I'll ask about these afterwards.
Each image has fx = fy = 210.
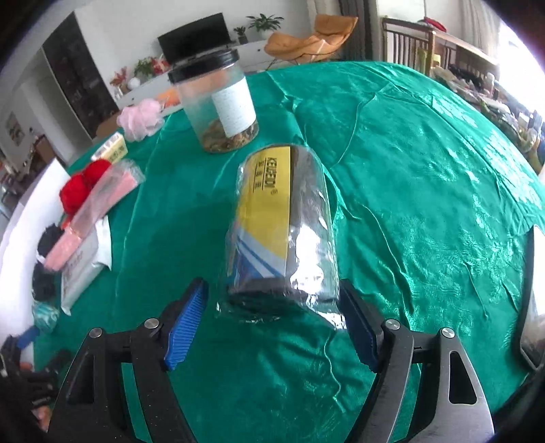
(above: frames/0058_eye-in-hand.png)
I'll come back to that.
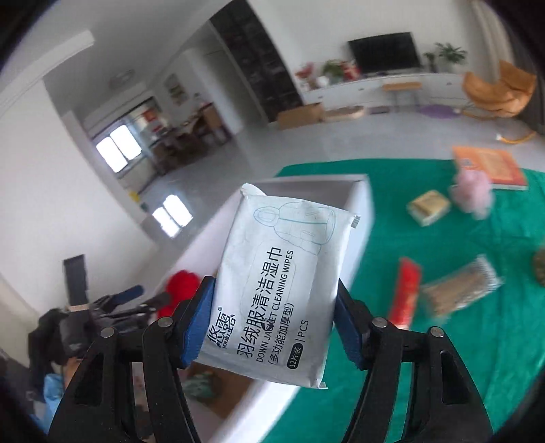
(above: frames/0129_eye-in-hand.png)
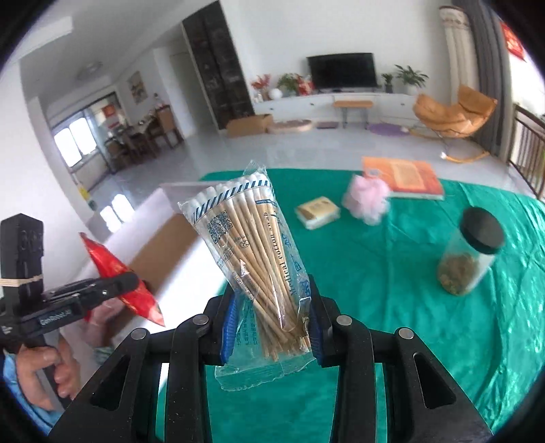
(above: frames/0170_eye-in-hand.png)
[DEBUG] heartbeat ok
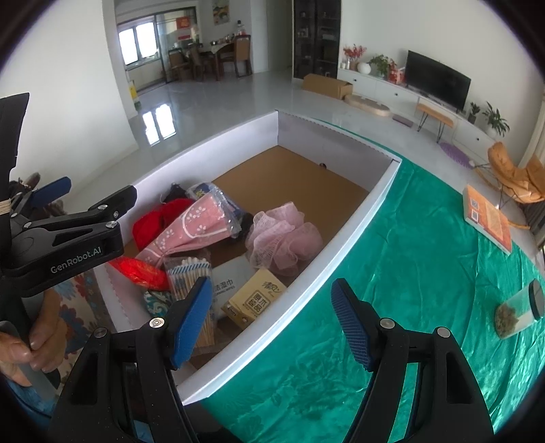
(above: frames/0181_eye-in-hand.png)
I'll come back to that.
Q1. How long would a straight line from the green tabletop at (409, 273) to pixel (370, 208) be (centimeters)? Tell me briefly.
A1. Straight-line distance, the green tabletop at (409, 273) to pixel (370, 208): 15.5 cm.

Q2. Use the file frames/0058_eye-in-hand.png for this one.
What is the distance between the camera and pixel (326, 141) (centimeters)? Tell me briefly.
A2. Pixel (326, 141) sits 22.0 cm from the camera.

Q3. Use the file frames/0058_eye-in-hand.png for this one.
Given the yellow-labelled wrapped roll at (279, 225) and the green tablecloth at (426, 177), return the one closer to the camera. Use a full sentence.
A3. Weighing the yellow-labelled wrapped roll at (279, 225) against the green tablecloth at (426, 177) for camera distance, the nearer is the yellow-labelled wrapped roll.

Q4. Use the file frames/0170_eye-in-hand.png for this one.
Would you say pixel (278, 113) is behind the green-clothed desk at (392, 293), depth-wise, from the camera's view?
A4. yes

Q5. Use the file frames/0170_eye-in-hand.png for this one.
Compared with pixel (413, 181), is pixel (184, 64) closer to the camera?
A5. no

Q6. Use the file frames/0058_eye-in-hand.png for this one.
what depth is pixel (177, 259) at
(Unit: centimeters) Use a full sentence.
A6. From where the picture was taken, pixel (177, 259) is about 17.2 cm away.

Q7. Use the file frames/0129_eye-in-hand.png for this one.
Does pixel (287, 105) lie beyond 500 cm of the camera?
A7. no

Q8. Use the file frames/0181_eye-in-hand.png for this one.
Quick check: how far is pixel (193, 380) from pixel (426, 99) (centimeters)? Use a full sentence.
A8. A straight line from pixel (193, 380) to pixel (426, 99) would be 291.2 cm long.

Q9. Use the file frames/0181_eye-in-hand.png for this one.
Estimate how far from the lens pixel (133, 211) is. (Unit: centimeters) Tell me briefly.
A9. Pixel (133, 211) sits 30.7 cm from the camera.

